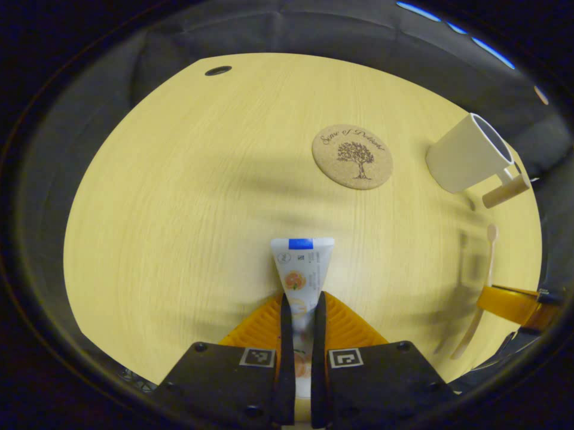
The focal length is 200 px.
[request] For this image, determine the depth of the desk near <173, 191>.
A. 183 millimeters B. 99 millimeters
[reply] A
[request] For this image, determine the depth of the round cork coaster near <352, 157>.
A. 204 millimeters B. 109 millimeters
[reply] A
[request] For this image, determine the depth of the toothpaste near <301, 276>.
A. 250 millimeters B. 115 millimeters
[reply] B
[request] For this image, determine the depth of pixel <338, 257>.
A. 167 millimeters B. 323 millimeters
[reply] A
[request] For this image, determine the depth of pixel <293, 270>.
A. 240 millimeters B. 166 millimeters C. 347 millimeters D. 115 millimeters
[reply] D
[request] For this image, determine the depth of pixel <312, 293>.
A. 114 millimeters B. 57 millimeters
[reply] A
